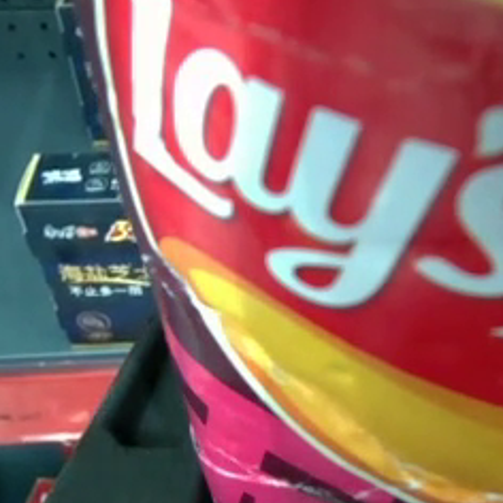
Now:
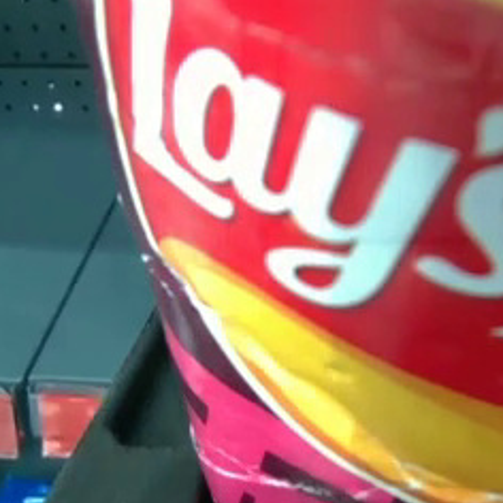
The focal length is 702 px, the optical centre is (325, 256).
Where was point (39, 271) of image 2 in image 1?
out of view
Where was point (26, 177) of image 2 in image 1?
out of view
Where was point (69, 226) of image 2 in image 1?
out of view
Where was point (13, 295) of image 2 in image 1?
out of view
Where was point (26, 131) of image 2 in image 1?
out of view
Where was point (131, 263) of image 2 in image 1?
out of view
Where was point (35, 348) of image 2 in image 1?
out of view
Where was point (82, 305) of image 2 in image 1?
out of view
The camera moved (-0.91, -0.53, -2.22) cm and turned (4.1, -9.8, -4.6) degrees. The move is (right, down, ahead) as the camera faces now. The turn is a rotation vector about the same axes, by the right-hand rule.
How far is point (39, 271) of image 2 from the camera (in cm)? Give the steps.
In image 1: out of view, so can't triangulate
Estimated depth ≈ 49.6 cm
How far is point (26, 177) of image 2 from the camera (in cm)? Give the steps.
In image 1: out of view, so can't triangulate
Estimated depth ≈ 57.1 cm
